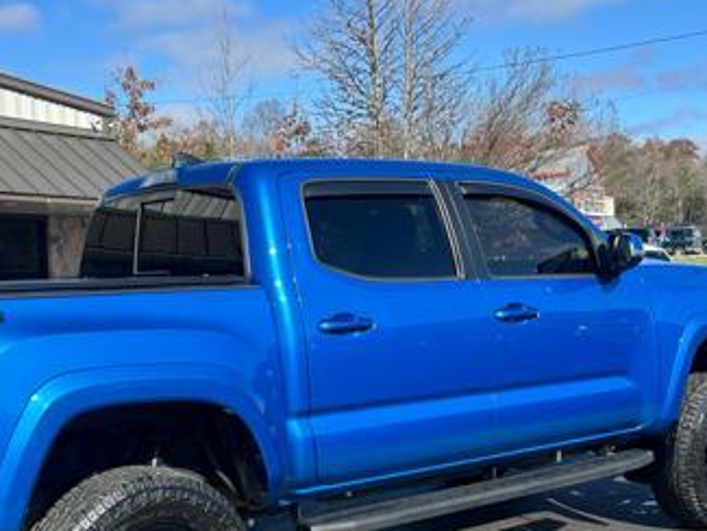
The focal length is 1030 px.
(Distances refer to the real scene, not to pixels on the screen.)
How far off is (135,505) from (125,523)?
68 millimetres

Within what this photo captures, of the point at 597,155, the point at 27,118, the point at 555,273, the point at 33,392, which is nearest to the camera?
the point at 33,392

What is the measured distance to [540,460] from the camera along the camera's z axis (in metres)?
5.17

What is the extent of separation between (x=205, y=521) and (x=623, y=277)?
277cm

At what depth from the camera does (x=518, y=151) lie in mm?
21548

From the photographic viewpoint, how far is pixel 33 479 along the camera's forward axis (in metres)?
3.22

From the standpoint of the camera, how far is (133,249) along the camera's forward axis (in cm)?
496

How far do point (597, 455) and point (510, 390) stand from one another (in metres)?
0.97

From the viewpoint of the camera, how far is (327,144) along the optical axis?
20.3 m

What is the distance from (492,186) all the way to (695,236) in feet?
223

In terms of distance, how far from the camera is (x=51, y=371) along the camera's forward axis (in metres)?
3.26

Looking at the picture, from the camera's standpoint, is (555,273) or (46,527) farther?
(555,273)

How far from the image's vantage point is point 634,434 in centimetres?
546

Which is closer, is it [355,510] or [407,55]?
[355,510]

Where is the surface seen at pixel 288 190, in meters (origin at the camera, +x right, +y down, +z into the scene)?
(-0.27, -0.30, 4.24)

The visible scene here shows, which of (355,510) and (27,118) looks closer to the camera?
(355,510)

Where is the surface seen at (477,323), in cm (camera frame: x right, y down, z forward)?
(53, 25, 455)

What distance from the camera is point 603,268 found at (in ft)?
17.4

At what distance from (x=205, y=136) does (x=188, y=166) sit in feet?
76.2

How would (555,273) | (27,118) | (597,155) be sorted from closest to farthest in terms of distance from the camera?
(555,273) < (27,118) < (597,155)

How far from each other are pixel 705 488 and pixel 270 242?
305 cm

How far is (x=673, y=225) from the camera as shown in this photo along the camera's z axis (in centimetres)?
8150

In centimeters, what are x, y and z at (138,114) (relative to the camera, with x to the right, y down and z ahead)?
(-699, -489, 3362)
